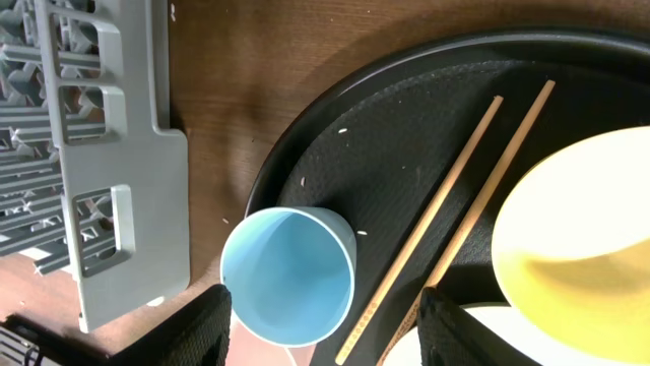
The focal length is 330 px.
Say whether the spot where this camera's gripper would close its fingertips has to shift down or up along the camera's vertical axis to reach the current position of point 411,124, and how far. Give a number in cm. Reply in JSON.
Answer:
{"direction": "up", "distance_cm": 7.3}

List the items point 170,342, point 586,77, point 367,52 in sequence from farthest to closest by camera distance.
point 367,52 → point 586,77 → point 170,342

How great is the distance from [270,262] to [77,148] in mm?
145

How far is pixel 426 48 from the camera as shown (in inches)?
7.58

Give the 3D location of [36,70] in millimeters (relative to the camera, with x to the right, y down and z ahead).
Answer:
(-293, -114, 335)

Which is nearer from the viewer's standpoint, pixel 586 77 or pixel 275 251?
pixel 586 77

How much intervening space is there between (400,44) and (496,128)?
8.1 cm

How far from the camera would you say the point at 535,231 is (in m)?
0.191

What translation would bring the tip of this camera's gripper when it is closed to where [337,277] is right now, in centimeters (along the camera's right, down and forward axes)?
(1.1, 3.3, 14.1)

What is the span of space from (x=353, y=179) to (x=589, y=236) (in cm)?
14.8

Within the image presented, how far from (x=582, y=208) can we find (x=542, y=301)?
59 mm

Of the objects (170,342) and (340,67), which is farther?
(340,67)

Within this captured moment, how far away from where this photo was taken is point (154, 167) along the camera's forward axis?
26.7 centimetres

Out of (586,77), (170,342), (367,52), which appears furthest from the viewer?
(367,52)

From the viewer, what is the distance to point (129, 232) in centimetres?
25.9

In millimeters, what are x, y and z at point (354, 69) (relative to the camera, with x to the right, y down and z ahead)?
(23, -78, 228)

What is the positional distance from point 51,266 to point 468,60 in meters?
0.342

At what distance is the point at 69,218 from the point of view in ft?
0.704

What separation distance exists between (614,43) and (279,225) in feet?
0.700

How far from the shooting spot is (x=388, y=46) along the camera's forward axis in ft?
0.712

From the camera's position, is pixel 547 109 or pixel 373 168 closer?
pixel 547 109

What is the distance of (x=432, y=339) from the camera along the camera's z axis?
8.3cm

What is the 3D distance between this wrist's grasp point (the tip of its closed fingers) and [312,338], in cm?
9.6

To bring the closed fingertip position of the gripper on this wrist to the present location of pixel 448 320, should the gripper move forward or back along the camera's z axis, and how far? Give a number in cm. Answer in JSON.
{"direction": "back", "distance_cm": 2.2}

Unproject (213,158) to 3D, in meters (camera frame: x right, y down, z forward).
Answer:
(-0.095, -0.021, 0.288)

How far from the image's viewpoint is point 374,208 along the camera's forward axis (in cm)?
24.3

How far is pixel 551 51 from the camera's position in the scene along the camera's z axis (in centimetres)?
17.6
